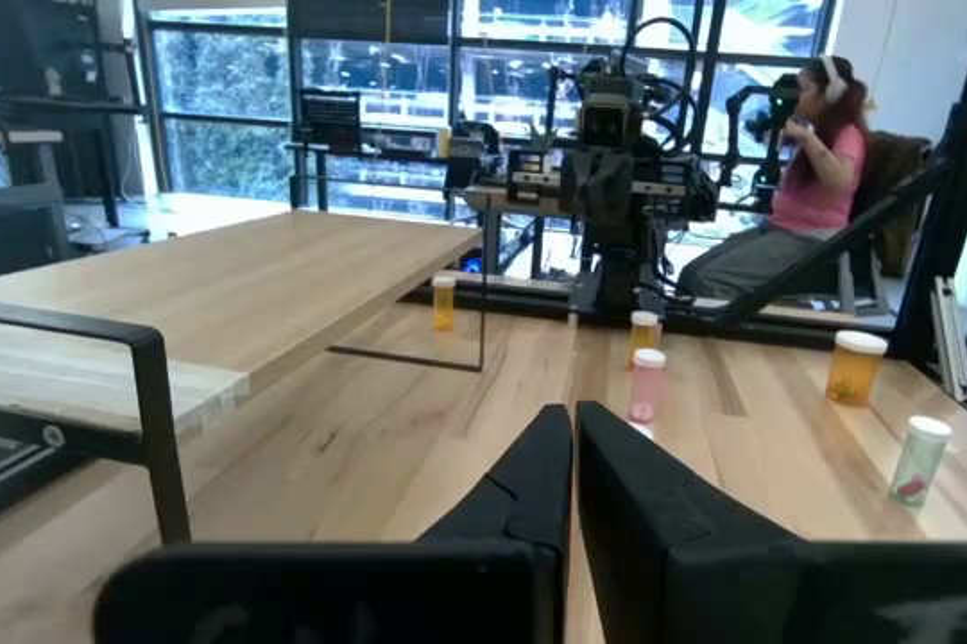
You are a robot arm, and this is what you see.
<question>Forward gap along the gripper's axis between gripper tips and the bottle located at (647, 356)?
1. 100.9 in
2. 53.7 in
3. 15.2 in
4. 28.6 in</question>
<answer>3. 15.2 in</answer>
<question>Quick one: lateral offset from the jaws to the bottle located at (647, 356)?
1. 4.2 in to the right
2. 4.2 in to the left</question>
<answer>1. 4.2 in to the right</answer>
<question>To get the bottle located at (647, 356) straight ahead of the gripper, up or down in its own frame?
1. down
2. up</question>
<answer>1. down</answer>
